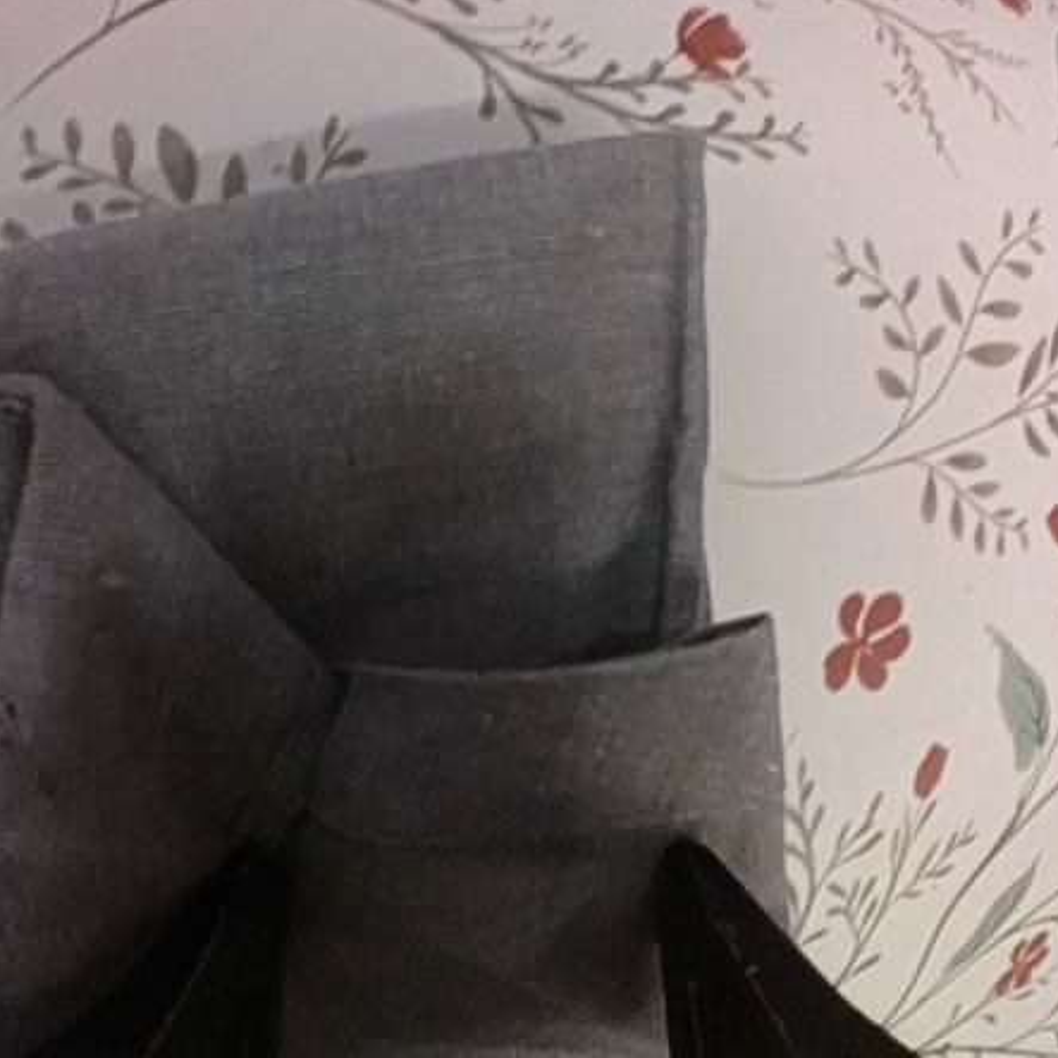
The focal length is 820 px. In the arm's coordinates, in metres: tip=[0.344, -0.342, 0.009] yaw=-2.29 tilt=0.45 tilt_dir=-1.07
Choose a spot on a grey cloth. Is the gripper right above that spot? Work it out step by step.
Grey cloth: pixel (72, 507)
Spot straight below the gripper: (472, 885)
Gap right in the picture ≈ -0.040 m
Gap up in the picture ≈ 0.050 m
Picture right, in the arm's axes = (cos(yaw), sin(yaw)) = (cos(-2.29), sin(-2.29)) = (-0.659, -0.752)
Picture up, in the arm's axes = (-sin(yaw), cos(yaw)) = (0.752, -0.659)
Move = gap right × picture right + gap up × picture up = -0.040 × (-0.659, -0.752) + 0.050 × (0.752, -0.659) = (0.064, -0.003) m
New position = tip + move = (0.344, -0.342) + (0.064, -0.003) = (0.408, -0.345) m
Distance to move = √(0.064² + (-0.003)²) = 0.064 m
Lined up (within 0.02 m)? 0.064 ≥ 0.02, so no
